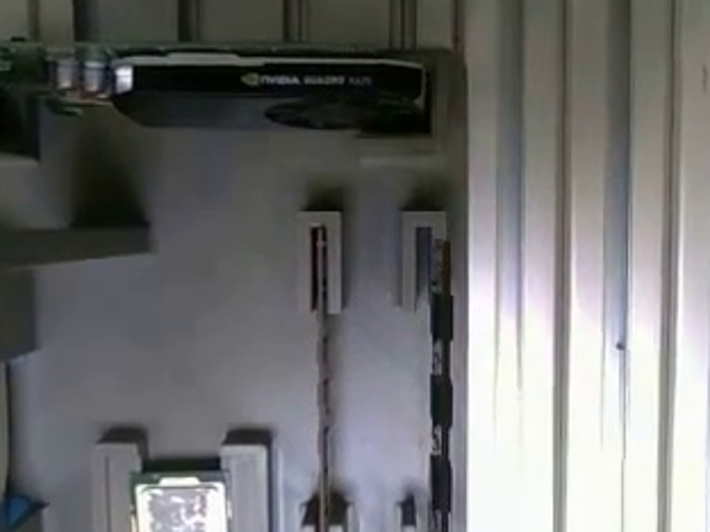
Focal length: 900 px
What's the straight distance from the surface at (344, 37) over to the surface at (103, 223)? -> 4.3 inches
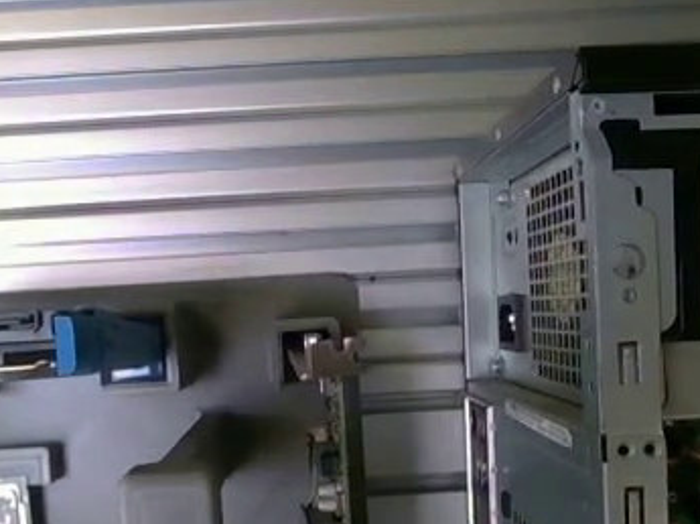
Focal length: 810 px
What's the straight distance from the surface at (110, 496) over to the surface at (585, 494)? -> 8.9 inches
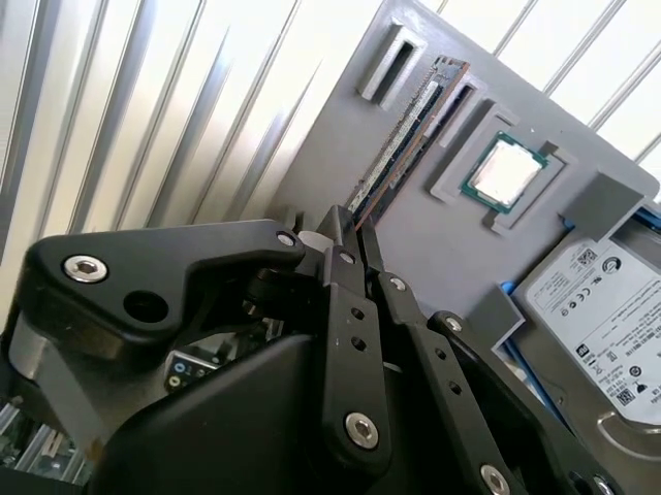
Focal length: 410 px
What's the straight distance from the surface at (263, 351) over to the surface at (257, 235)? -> 1.5 inches
